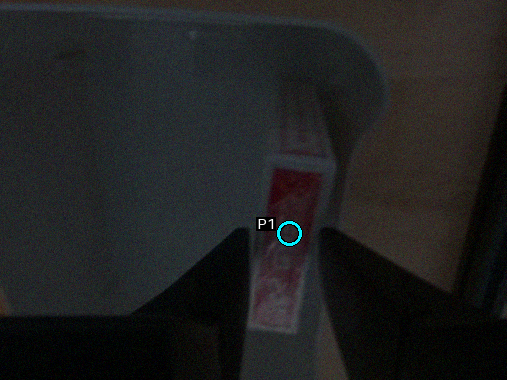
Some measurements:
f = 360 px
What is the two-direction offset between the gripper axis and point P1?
0.001m right, 0.006m up.
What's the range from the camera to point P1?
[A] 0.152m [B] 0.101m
B
